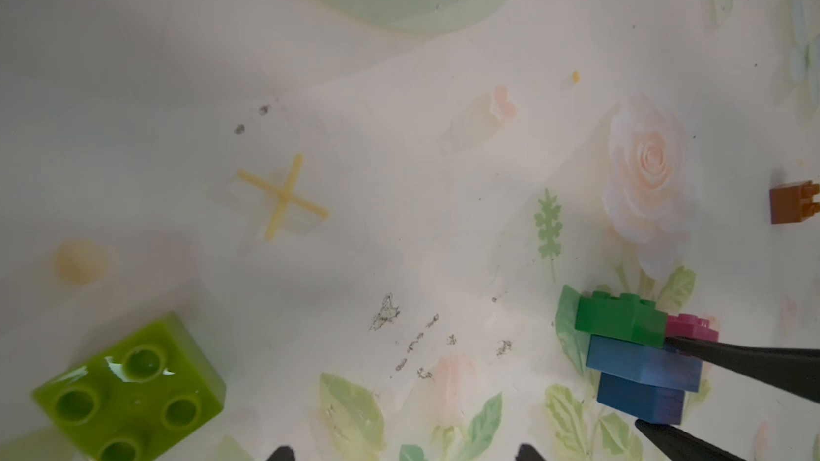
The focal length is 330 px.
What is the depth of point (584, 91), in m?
0.198
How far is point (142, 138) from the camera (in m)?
0.106
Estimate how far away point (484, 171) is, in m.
0.167
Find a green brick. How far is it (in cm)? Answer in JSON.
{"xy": [144, 391], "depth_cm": 9.1}
